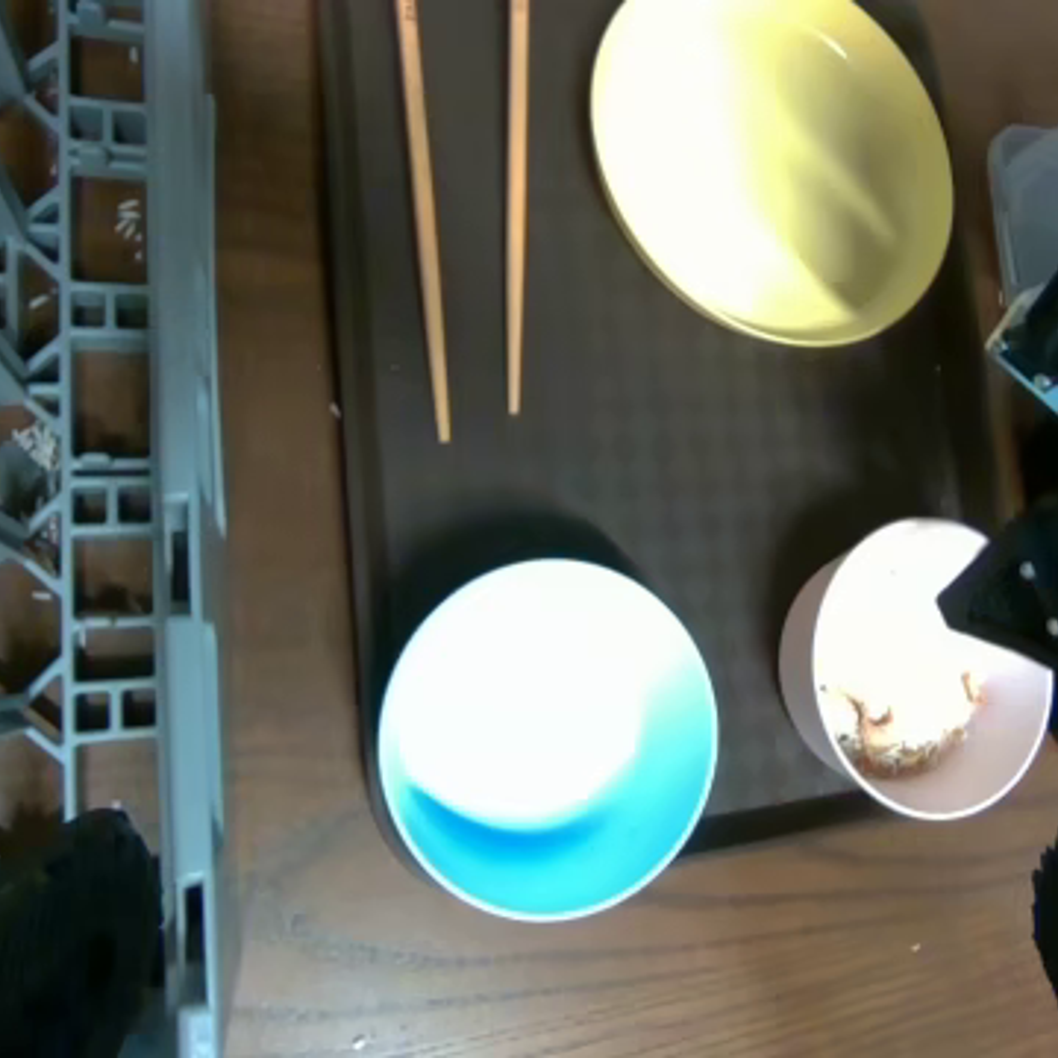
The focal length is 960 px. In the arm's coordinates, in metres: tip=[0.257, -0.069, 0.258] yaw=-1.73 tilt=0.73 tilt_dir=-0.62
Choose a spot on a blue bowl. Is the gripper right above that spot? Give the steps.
Blue bowl: at (551, 706)
Where the gripper would land: (316, 749)
Offset right in the image ≈ 0.085 m
Offset up in the image ≈ 0.016 m
Image right, in the arm's axes = (cos(yaw), sin(yaw)) = (cos(-1.73), sin(-1.73)) = (-0.159, -0.987)
Image up, in the arm's axes = (-sin(yaw), cos(yaw)) = (0.987, -0.159)
Move = offset right · image right + offset up · image up = 0.085 · (-0.159, -0.987) + 0.016 · (0.987, -0.159) = (0.002, -0.086) m
New position = tip + move = (0.257, -0.069) + (0.002, -0.086) = (0.259, -0.155) m
Distance to move = √(0.002² + (-0.086)²) = 0.086 m
Lined up (within 0.02 m)? 0.086 ≥ 0.02, so no
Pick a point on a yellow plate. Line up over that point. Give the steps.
Yellow plate: at (768, 127)
Where the gripper would land: (316, 749)
Offset right in the image ≈ 0.184 m
Offset up in the image ≈ 0.281 m
Image right, in the arm's axes = (cos(yaw), sin(yaw)) = (cos(-1.73), sin(-1.73)) = (-0.159, -0.987)
Image up, in the arm's axes = (-sin(yaw), cos(yaw)) = (0.987, -0.159)
Move = offset right · image right + offset up · image up = 0.184 · (-0.159, -0.987) + 0.281 · (0.987, -0.159) = (0.248, -0.226) m
New position = tip + move = (0.257, -0.069) + (0.248, -0.226) = (0.505, -0.295) m
Distance to move = √(0.248² + (-0.226)²) = 0.336 m
Lined up already (within 0.02 m)? 0.336 ≥ 0.02, so no
